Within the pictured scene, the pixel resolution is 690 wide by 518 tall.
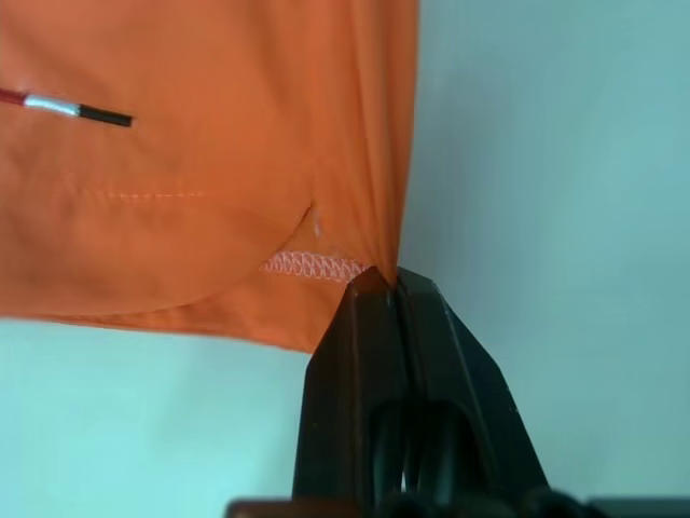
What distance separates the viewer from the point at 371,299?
0.252ft

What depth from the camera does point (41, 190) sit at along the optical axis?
0.133 metres

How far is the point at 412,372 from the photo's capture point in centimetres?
6.4

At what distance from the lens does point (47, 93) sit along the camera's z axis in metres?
0.131

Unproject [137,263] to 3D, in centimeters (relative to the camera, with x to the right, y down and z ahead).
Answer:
(-6.1, 0.1, 12.6)

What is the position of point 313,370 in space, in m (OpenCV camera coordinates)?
(-0.005, 0.018, 0.069)

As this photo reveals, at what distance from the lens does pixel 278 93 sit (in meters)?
0.106

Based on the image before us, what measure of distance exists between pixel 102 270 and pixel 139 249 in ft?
0.046

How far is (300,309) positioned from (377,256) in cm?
3.5

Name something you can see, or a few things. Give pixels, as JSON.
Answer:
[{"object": "shorts", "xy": [194, 163]}]

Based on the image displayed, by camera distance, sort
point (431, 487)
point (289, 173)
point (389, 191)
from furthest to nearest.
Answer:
1. point (289, 173)
2. point (389, 191)
3. point (431, 487)

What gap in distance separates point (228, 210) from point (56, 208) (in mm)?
59

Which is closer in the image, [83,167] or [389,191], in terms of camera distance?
[389,191]

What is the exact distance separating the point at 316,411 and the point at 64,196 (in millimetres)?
116

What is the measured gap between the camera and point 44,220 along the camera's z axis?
132 mm

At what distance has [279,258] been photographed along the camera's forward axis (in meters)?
0.113

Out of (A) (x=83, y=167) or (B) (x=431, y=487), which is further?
(A) (x=83, y=167)

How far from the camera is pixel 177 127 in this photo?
12.2 centimetres
